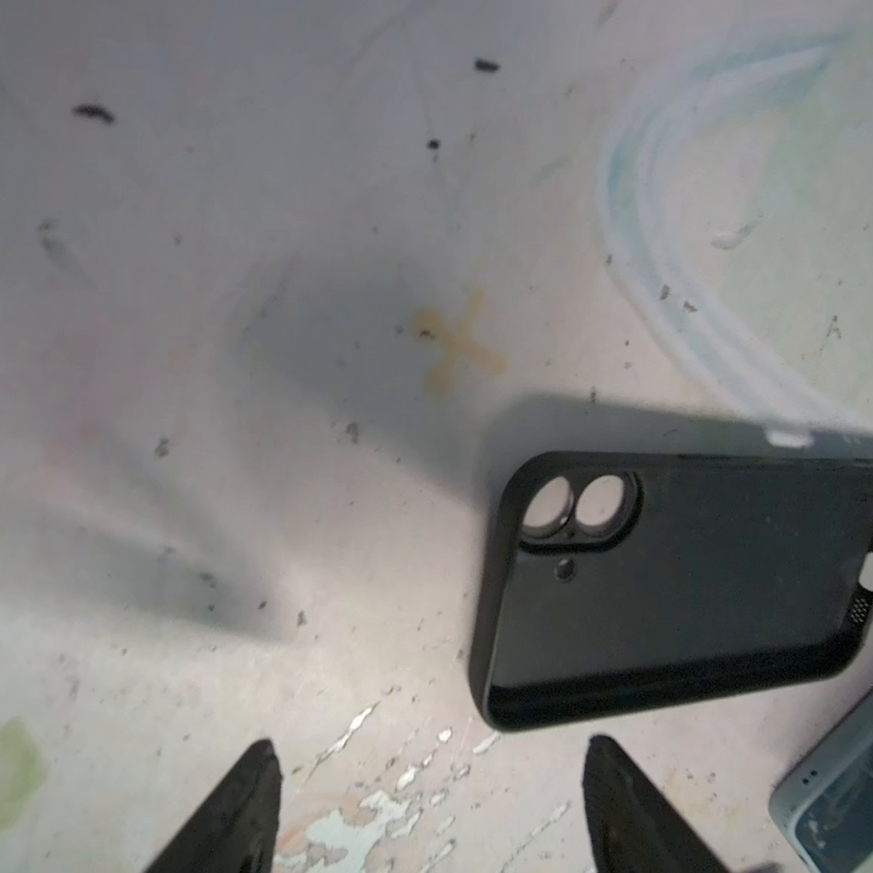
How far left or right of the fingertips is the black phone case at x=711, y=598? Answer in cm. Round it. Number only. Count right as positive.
9
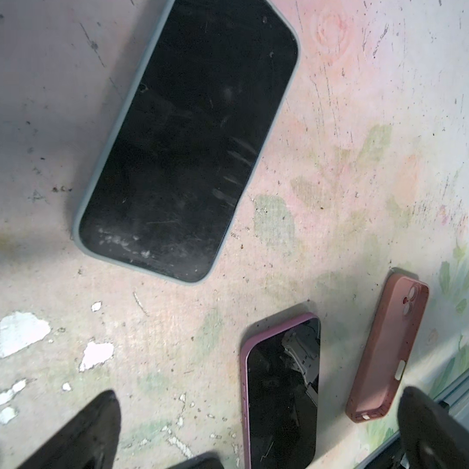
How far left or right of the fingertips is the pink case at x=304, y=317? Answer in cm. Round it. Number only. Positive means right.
4
